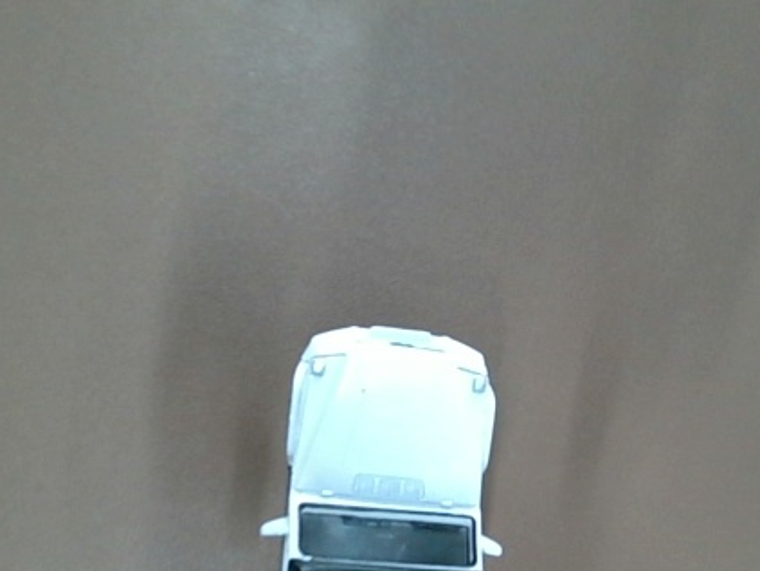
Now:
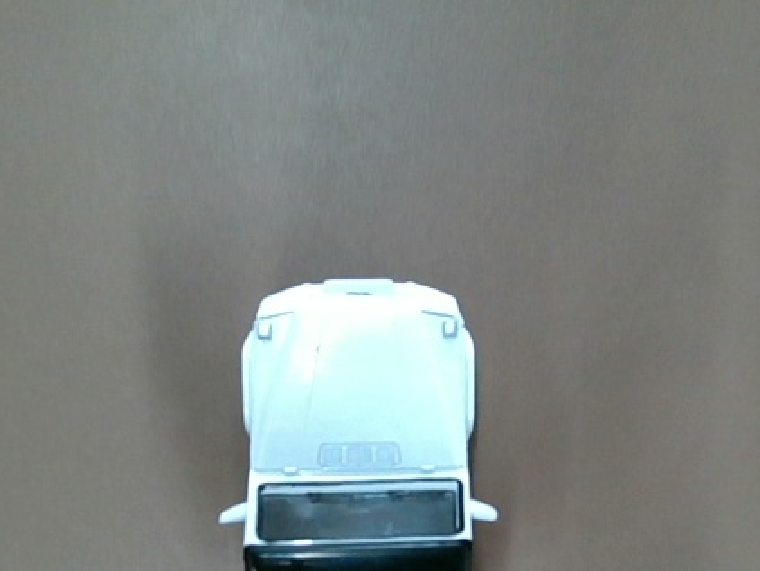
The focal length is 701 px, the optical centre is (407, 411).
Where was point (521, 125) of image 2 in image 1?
[542, 290]
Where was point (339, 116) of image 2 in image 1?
[387, 254]
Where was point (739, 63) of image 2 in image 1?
[731, 271]
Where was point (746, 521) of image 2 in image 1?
out of view
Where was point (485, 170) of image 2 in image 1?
[504, 323]
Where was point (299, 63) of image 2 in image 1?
[361, 203]
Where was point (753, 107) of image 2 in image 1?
[737, 309]
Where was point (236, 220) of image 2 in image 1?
[281, 329]
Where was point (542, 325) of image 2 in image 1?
[529, 462]
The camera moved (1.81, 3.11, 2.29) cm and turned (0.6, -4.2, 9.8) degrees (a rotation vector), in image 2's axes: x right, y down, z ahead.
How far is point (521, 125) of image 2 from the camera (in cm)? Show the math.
In image 1: (542, 290)
Lens distortion: small
Without the rotation = (542, 290) rotated by (-0.6, 4.2, -9.8) degrees = (573, 270)
Disparity in y = 270 - 125 = 145 px
Pixels from centre = 270 - 411 = -141 px
Depth = (focal length * move down - pixels from centre * move ahead) / disparity = (701 * 3.11 - (-141) * 2.29) / 145 = (2180.11 - (-322.89)) / 145 = 2503 / 145 = 17.3 cm
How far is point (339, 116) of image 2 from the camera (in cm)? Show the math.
In image 1: (387, 254)
Lens distortion: small
Without the rotation = (387, 254) rotated by (-0.6, 4.2, -9.8) degrees = (412, 263)
Disparity in y = 263 - 116 = 147 px
Pixels from centre = 263 - 411 = -148 px
Depth = (focal length * move down - pixels from centre * move ahead) / disparity = (701 * 3.11 - (-148) * 2.29) / 147 = (2180.11 - (-338.92)) / 147 = 2519.03 / 147 = 17.1 cm
